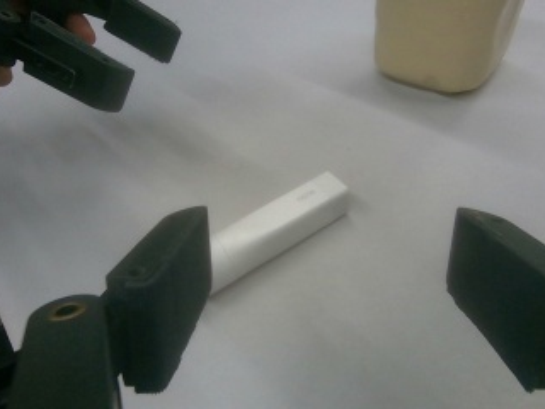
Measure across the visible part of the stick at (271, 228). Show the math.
Real size: about 2.5 cm
Edge pixels: (258, 207), (285, 251)
Size in pixels = sqrt((285 - 258)^2 + (251 - 207)^2) = 52 px
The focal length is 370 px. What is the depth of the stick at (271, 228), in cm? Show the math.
Depth = focal length * real size / size in pixels = 370 * 2.5 / 52 = 17.8 cm
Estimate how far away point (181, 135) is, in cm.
26.9
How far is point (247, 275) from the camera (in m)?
0.185
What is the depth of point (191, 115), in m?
0.285
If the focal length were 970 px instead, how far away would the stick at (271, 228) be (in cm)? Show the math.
Depth = focal length * real size / size in pixels = 970 * 2.5 / 52 = 46.6 cm
